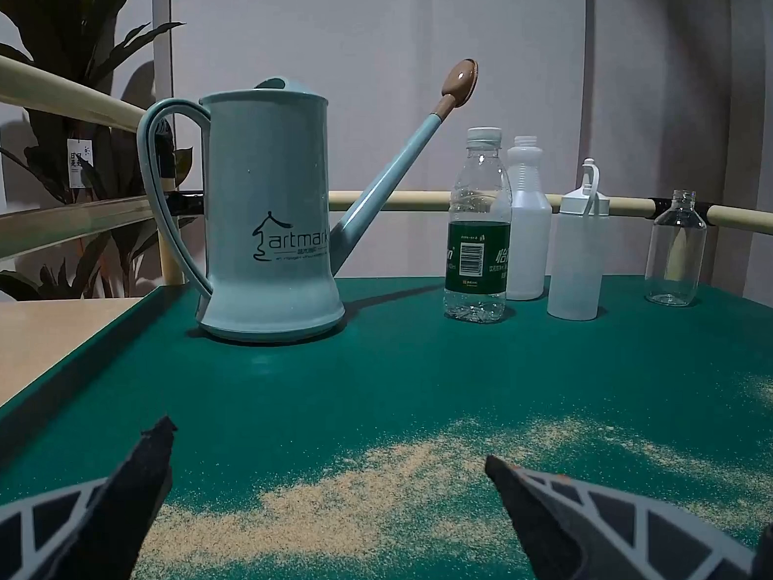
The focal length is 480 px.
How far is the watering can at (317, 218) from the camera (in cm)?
39.5
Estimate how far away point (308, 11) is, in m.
1.431
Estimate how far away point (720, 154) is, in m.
1.681
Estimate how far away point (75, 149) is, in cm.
116.7
